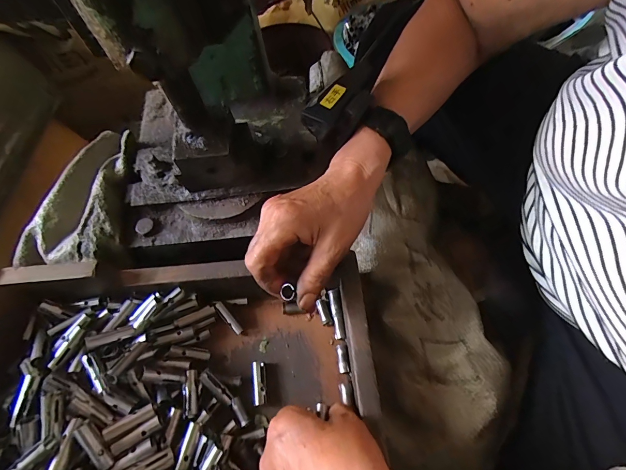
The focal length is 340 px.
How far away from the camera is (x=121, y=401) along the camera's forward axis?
0.275m

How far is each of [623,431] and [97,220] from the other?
0.513 m

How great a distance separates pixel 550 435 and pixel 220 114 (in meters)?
0.419

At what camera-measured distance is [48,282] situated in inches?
11.54

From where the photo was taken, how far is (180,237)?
0.358 meters

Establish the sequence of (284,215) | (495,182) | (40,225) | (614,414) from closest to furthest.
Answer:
(284,215) → (614,414) → (40,225) → (495,182)

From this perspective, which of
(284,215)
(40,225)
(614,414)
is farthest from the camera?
(40,225)

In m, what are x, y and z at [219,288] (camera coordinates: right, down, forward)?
(-0.092, 0.052, 0.329)

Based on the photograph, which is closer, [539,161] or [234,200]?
[539,161]

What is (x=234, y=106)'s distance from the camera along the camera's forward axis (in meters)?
0.417

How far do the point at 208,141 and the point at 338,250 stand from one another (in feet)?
0.506

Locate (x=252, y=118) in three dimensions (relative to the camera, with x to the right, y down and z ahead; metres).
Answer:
(-0.075, -0.144, 0.418)

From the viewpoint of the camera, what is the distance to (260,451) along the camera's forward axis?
0.280m

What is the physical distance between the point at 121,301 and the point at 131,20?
0.240 metres

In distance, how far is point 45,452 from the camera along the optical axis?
9.45 inches

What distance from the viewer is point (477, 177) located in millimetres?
569

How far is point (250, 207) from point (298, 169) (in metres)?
0.067

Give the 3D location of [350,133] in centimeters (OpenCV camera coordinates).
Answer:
(3.3, -9.0, 29.9)

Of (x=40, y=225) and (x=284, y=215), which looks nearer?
(x=284, y=215)

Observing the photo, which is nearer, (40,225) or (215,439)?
(215,439)

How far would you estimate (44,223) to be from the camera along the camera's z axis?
1.155 feet

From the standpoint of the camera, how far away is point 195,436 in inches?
10.59

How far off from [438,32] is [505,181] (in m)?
0.346
